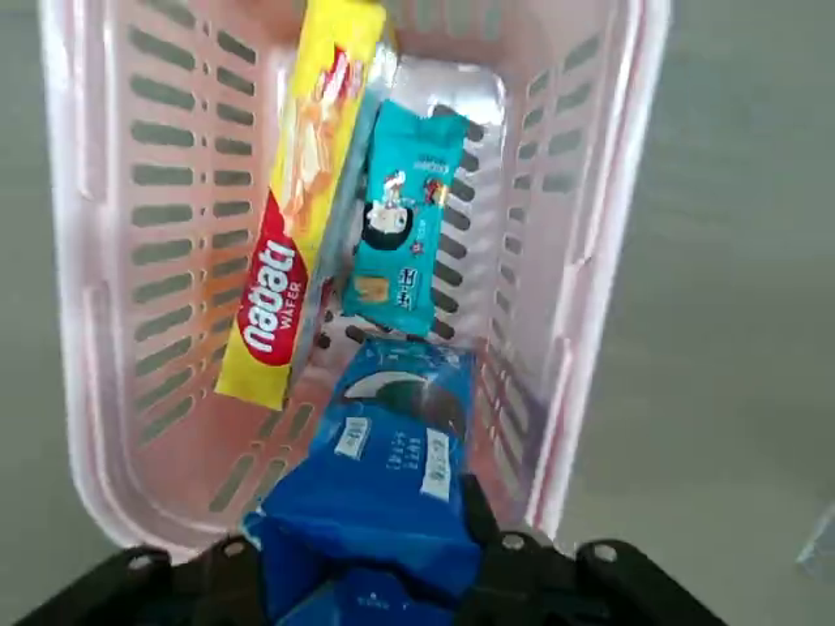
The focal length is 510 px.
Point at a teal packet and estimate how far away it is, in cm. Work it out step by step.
Position in the image: (415, 150)
Endpoints: (385, 325), (423, 117)
Apparent size = sqrt((423 - 385)^2 + (325 - 117)^2) = 211 px
Physical size ≈ 12.3 cm
Depth = focal length * physical size / apparent size = 510 * 12.3 / 211 = 29.7 cm
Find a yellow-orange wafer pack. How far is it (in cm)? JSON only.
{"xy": [343, 29], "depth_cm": 21.0}
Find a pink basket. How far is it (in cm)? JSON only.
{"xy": [166, 88], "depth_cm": 20.9}
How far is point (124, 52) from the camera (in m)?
0.18
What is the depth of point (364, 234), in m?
0.29
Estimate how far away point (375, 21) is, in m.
0.21
